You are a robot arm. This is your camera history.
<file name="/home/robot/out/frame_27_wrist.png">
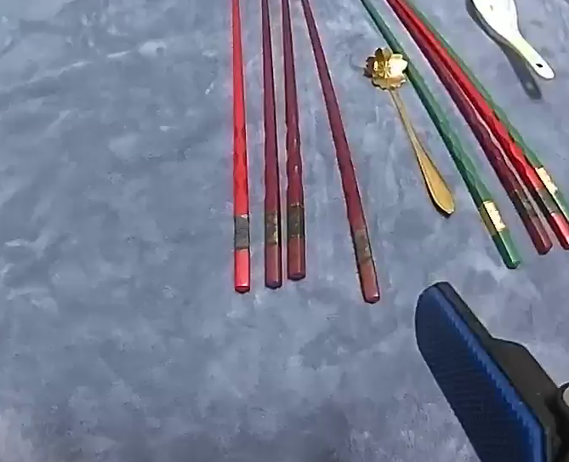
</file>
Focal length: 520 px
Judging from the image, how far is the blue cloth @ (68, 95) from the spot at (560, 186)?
~31.7 centimetres.
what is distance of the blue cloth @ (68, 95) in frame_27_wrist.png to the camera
~30.9 centimetres.
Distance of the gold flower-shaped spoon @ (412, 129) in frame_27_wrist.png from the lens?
~30.6 centimetres.
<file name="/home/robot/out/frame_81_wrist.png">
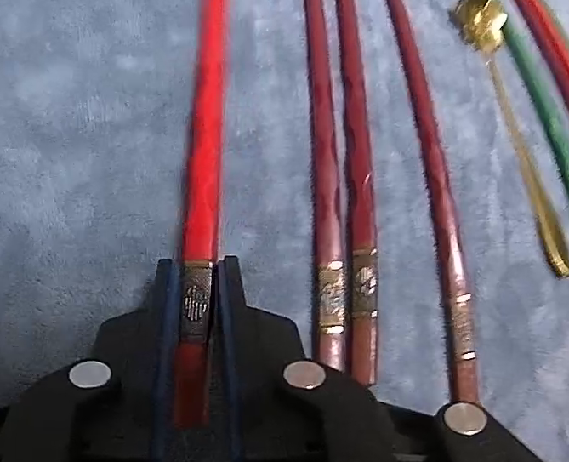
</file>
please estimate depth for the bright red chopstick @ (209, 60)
~15.8 centimetres.
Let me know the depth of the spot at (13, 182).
~13.0 centimetres.
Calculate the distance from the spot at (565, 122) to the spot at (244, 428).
~19.7 centimetres.
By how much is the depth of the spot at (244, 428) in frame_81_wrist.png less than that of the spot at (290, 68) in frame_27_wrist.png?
25.3 centimetres.
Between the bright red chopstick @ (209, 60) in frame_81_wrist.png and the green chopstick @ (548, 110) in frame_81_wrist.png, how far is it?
~14.2 centimetres.
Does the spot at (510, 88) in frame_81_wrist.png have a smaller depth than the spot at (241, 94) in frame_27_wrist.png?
Yes.
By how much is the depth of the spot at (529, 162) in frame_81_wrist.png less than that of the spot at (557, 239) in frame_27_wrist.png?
8.3 centimetres.
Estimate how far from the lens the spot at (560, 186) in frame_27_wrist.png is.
~28.8 centimetres.
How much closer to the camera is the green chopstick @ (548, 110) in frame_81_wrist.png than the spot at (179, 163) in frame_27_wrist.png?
9.1 centimetres.
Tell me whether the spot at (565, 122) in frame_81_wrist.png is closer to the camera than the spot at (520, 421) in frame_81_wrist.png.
No.
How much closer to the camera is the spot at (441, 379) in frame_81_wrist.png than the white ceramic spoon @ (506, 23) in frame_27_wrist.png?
19.0 centimetres.
